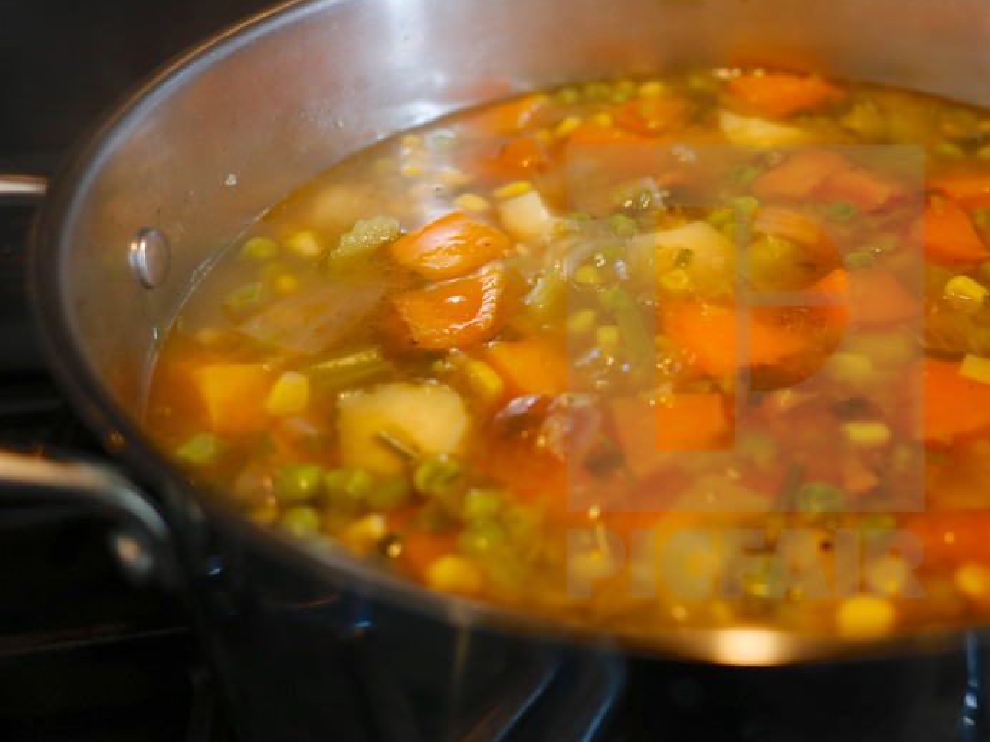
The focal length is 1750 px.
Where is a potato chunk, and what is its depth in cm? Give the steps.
Pixel: (400, 423)
Edge pixels: (340, 434), (465, 413)
Apparent size = √((465 − 340)² + (434 − 413)²) = 127 px
Physical size ≈ 3.0 cm
Distance = focal length × physical size ÷ apparent size = 1750 × 3.0 ÷ 127 = 41.3 cm
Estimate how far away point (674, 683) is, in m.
0.295
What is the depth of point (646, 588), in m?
0.359
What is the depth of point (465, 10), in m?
0.503
